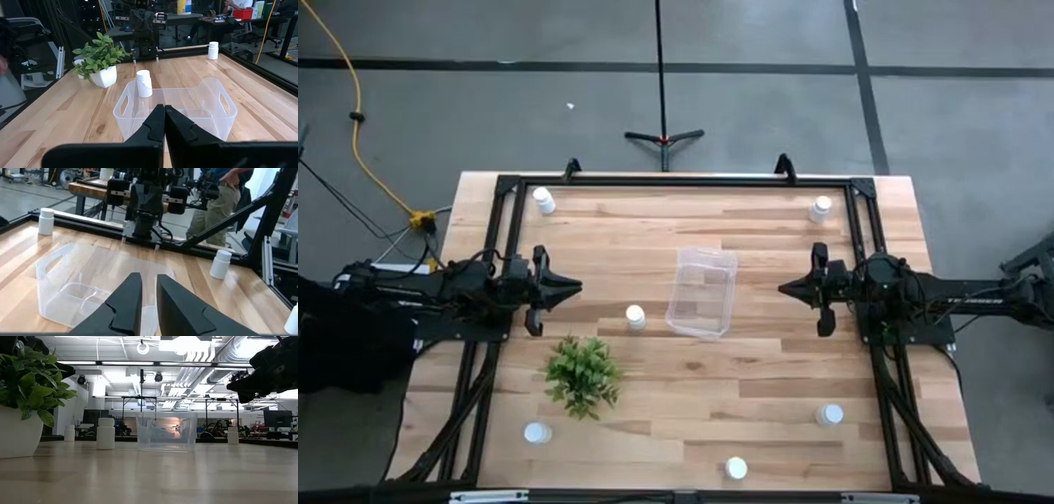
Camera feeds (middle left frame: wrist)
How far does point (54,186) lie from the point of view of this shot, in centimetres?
495.9
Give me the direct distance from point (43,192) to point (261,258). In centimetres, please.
490.3
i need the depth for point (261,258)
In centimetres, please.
77.7
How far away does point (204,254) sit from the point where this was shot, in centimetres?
78.7
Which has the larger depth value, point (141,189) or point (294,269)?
point (294,269)
